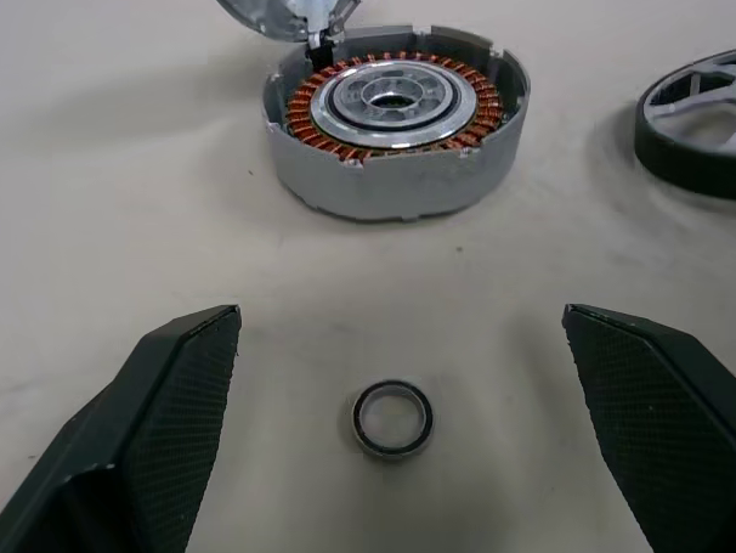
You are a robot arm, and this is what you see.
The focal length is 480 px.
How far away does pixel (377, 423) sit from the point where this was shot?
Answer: roughly 114 mm
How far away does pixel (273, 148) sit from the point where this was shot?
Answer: roughly 163 mm
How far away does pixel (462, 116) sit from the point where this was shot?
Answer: roughly 159 mm
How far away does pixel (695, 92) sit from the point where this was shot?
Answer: roughly 179 mm
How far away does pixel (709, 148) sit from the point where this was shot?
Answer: roughly 144 mm
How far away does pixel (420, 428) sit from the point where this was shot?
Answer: roughly 113 mm
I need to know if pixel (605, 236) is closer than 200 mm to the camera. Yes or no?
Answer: yes
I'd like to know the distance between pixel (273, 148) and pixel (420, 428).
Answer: roughly 104 mm
